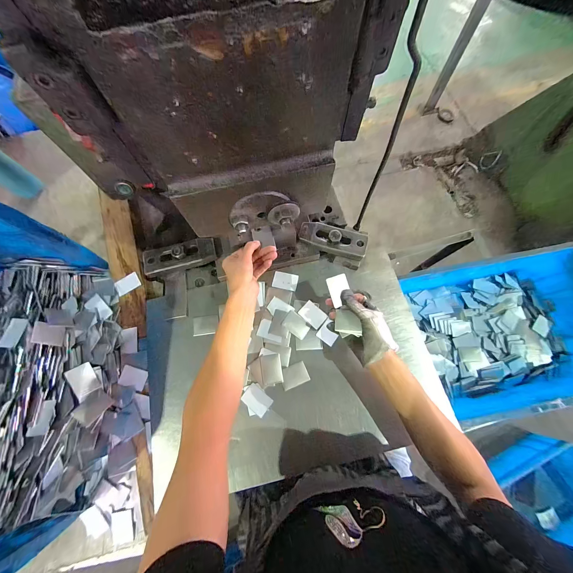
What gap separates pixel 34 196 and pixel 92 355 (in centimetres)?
51.4

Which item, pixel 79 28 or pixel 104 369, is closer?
pixel 79 28

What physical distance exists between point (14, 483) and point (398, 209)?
1705 millimetres

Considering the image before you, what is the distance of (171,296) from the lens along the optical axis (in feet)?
1.57

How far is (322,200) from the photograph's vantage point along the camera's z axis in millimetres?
528

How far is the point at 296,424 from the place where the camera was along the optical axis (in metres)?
0.40

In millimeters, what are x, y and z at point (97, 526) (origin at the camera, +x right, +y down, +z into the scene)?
(-323, 409, 412)

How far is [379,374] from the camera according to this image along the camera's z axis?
34.6 centimetres

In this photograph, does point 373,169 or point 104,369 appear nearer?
point 104,369

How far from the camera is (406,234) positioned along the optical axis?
140.3 centimetres

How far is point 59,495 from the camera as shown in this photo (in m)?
0.37

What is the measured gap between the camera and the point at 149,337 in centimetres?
46.2

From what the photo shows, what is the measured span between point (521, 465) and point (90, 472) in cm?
145.6

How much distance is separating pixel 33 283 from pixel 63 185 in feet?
1.11

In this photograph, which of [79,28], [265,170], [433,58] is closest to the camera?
[79,28]

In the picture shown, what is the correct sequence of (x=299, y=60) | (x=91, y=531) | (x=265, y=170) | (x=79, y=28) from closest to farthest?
(x=79, y=28) → (x=299, y=60) → (x=265, y=170) → (x=91, y=531)

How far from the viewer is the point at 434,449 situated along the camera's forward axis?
1.046ft

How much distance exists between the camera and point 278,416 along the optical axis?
1.329 feet

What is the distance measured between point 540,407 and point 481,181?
1602 mm

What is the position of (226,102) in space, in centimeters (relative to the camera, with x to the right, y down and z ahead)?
(-4.2, -13.0, 17.1)

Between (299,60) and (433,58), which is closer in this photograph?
(299,60)

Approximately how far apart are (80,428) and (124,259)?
31.6cm

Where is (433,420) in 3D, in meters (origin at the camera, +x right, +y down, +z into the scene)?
(0.195, 0.178, 0.321)
